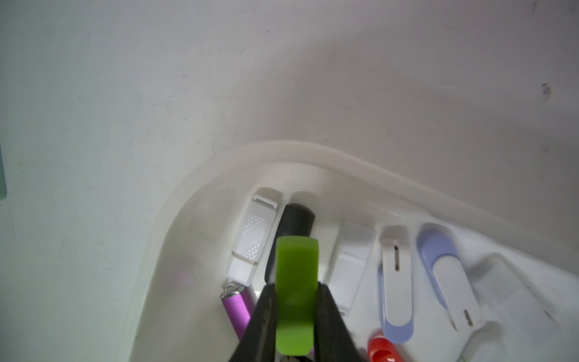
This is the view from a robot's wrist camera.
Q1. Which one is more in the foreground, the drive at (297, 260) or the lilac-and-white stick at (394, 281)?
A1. the drive

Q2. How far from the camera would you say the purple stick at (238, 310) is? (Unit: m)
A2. 0.134 m

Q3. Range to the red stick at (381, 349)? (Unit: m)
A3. 0.132 m

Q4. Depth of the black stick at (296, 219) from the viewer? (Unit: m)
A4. 0.119 m

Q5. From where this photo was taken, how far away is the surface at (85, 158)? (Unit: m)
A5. 0.135 m

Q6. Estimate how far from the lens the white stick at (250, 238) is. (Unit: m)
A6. 0.128 m

